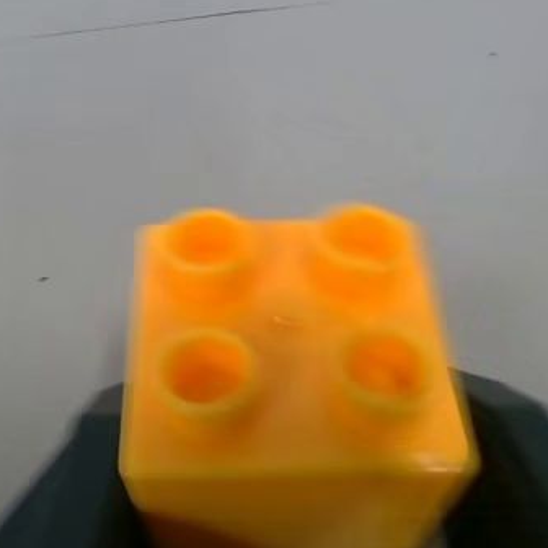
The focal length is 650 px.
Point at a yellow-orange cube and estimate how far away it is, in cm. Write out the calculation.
Location: (297, 452)
Edges: (124, 402), (458, 391)
Apparent size = √((458 − 124)² + (402 − 391)²) = 334 px
Physical size ≈ 3.6 cm
Depth = focal length × physical size / apparent size = 650 × 3.6 / 334 = 7.0 cm
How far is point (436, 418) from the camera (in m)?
0.07
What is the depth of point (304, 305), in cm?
7.5
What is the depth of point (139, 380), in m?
0.07
